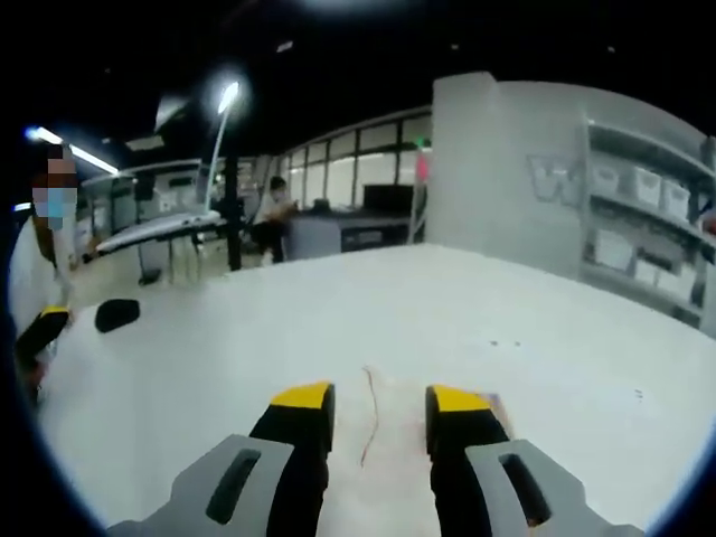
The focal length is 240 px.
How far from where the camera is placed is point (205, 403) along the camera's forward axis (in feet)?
0.465

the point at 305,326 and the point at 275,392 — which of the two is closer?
the point at 275,392

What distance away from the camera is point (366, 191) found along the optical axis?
2885 millimetres

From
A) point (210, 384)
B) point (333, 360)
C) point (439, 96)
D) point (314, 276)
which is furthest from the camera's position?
point (439, 96)

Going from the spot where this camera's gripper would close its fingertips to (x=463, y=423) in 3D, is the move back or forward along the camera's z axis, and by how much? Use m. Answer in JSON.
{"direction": "back", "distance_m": 0.056}

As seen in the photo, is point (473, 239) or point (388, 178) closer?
point (473, 239)

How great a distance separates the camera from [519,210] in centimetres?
205.2

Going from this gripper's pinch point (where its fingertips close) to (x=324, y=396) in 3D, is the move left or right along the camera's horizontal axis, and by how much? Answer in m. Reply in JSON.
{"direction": "left", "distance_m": 0.033}

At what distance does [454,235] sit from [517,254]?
2.395ft

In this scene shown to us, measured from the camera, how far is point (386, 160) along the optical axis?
11.705ft

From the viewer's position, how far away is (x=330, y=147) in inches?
168.42

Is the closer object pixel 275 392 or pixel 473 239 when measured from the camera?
pixel 275 392

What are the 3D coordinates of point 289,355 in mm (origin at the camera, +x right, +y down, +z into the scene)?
(-90, 83, 229)

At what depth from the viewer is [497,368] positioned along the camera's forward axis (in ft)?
0.730

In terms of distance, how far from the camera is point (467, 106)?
2020 millimetres

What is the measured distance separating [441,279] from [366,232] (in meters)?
1.790

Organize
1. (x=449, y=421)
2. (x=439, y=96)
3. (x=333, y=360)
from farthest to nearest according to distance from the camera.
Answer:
(x=439, y=96) → (x=333, y=360) → (x=449, y=421)

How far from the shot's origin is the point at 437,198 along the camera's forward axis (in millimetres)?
2509

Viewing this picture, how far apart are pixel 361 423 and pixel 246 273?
43.0cm

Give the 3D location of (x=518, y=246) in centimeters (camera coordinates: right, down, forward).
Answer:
(149.3, -31.0, 210.9)

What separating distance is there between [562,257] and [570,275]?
0.198 metres

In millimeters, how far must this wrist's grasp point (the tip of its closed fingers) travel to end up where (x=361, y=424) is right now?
68

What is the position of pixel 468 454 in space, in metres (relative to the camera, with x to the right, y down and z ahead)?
(0.029, 0.054, 0.053)

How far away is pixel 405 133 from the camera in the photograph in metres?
3.224

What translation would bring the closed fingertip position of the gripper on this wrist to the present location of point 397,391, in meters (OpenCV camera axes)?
(0.010, 0.047, 0.067)

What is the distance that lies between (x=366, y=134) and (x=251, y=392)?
14.491 ft

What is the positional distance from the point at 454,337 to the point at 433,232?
8.106 ft
